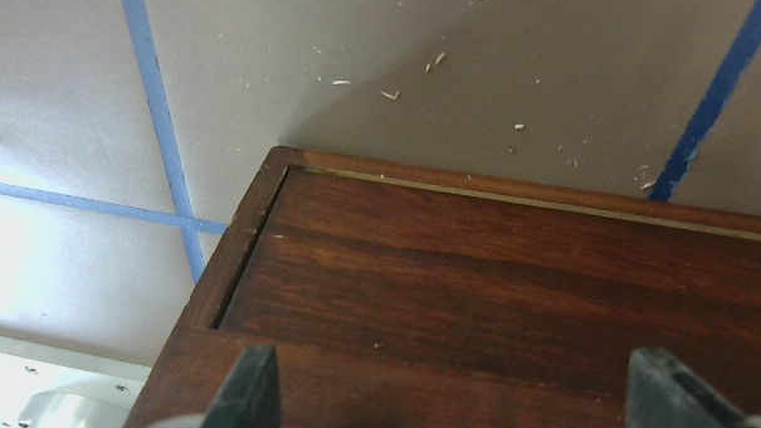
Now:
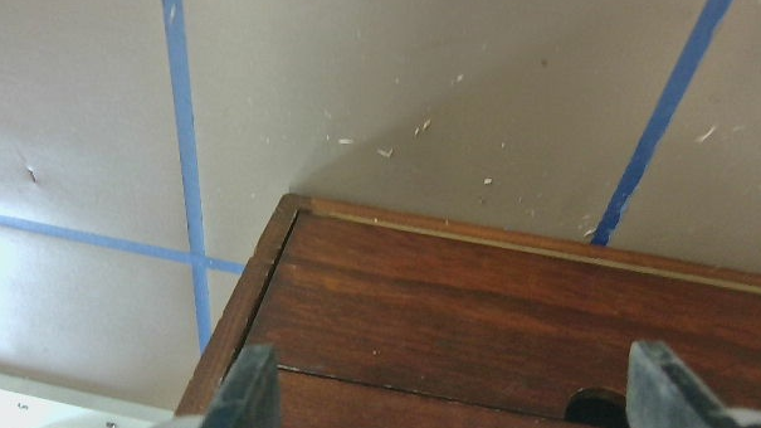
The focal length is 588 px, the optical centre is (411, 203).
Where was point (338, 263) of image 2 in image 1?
[336, 232]
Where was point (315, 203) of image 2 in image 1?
[308, 157]
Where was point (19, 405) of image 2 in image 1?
[27, 369]
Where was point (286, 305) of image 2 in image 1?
[269, 287]
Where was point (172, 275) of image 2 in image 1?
[162, 238]
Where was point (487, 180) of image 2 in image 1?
[518, 125]
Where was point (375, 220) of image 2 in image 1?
[382, 177]
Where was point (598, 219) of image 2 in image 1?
[659, 169]
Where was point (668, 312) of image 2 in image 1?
[745, 285]
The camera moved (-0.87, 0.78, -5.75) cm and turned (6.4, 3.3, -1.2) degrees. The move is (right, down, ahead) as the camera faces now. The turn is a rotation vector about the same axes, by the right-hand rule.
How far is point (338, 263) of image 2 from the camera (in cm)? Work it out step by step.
In image 1: (336, 232)
Lens distortion: small
Without the rotation = (336, 232) rotated by (-6.4, -3.3, 1.2) degrees = (299, 297)
Parallax in x = 299 - 338 = -39 px
Pixels from centre = 299 - 411 = -112 px
Depth = (focal length × move right - pixels from centre × move ahead) / parallax = (588 × (-0.87) - (-112) × (-5.75)) / (-39) = (-511.56 - 644) / (-39) = -1155.56 / (-39) = 29.6 cm
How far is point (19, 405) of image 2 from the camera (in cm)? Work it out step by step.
In image 1: (27, 369)
Lens distortion: small
Without the rotation = (27, 369) rotated by (-6.4, -3.3, 1.2) degrees = (-44, 442)
Parallax in x = -44 - 19 = -63 px
Pixels from centre = -44 - 411 = -455 px
Depth = (focal length × move right - pixels from centre × move ahead) / parallax = (588 × (-0.87) - (-455) × (-5.75)) / (-63) = (-511.56 - 2616.25) / (-63) = -3127.81 / (-63) = 49.6 cm
